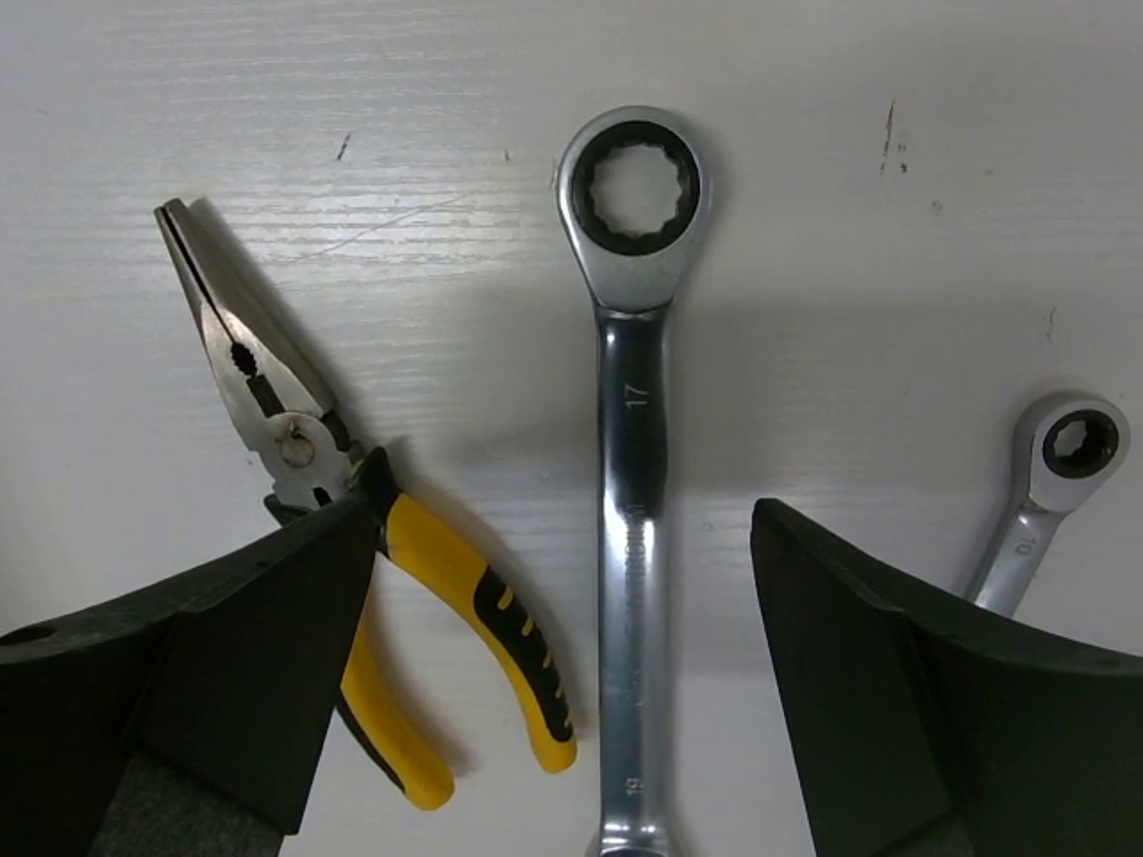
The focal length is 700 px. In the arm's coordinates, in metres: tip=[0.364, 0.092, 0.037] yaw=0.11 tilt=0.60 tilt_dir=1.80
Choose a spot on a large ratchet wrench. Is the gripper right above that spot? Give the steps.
Large ratchet wrench: at (631, 447)
Where the gripper would land: (571, 477)
Offset right in the picture ≈ 0.015 m
Offset up in the picture ≈ 0.009 m
Picture right, in the arm's axes = (cos(yaw), sin(yaw)) = (cos(0.11), sin(0.11)) = (0.994, 0.110)
Picture up, in the arm's axes = (-sin(yaw), cos(yaw)) = (-0.110, 0.994)
Move = offset right * picture right + offset up * picture up = 0.015 * (0.994, 0.110) + 0.009 * (-0.110, 0.994) = (0.014, 0.011) m
Goal = tip + move = (0.364, 0.092) + (0.014, 0.011) = (0.378, 0.103) m
Distance to move = sqrt(0.014^2 + 0.011^2) = 0.018 m
Lined up (within 0.02 m)? 0.018 < 0.02, so yes
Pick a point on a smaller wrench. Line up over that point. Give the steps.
Smaller wrench: at (1054, 474)
Where the gripper would land: (571, 477)
Offset right in the picture ≈ 0.109 m
Offset up in the picture ≈ 0.006 m
Picture right, in the arm's axes = (cos(yaw), sin(yaw)) = (cos(0.11), sin(0.11)) = (0.994, 0.110)
Picture up, in the arm's axes = (-sin(yaw), cos(yaw)) = (-0.110, 0.994)
Move = offset right * picture right + offset up * picture up = 0.109 * (0.994, 0.110) + 0.006 * (-0.110, 0.994) = (0.108, 0.018) m
Goal = tip + move = (0.364, 0.092) + (0.108, 0.018) = (0.472, 0.110) m
Distance to move = sqrt(0.108^2 + 0.018^2) = 0.109 m
Lined up before the move (within 0.02 m)? 0.109 >= 0.02, so no
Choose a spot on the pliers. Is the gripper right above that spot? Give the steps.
Pliers: at (304, 438)
Where the gripper would land: (571, 477)
Offset right in the picture ≈ -0.060 m
Offset up in the picture ≈ 0.012 m
Picture right, in the arm's axes = (cos(yaw), sin(yaw)) = (cos(0.11), sin(0.11)) = (0.994, 0.110)
Picture up, in the arm's axes = (-sin(yaw), cos(yaw)) = (-0.110, 0.994)
Move = offset right * picture right + offset up * picture up = -0.060 * (0.994, 0.110) + 0.012 * (-0.110, 0.994) = (-0.061, 0.005) m
Goal = tip + move = (0.364, 0.092) + (-0.061, 0.005) = (0.303, 0.097) m
Distance to move = sqrt((-0.061)^2 + 0.005^2) = 0.061 m
Lined up (within 0.02 m)? 0.061 >= 0.02, so no
